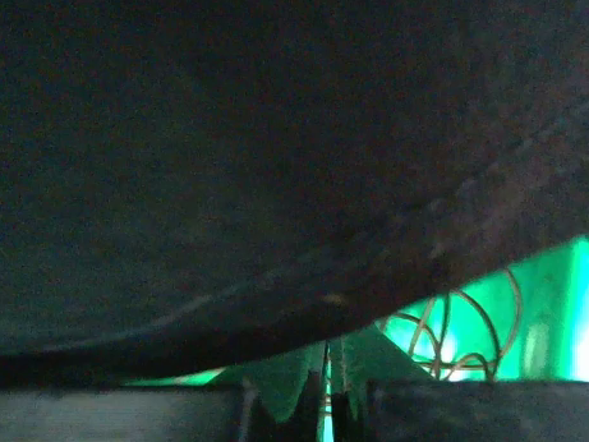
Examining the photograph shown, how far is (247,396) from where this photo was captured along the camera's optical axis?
0.124ft

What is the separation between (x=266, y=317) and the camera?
2.58 inches

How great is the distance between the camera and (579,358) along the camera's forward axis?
0.103 metres

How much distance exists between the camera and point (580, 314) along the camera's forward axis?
102mm

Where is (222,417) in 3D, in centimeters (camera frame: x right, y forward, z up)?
(-0.4, 3.4, -1.2)

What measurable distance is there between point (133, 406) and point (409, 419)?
0.017 metres

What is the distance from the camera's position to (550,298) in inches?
4.67

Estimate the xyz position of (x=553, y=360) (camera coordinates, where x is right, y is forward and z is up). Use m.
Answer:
(0.054, 0.110, -0.029)

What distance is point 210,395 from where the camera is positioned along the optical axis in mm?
34

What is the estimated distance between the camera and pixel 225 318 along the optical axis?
0.065 metres

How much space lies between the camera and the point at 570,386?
3.3 cm

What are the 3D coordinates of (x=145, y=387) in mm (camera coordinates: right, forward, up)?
(-9, 35, -10)

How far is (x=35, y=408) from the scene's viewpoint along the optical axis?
0.034m
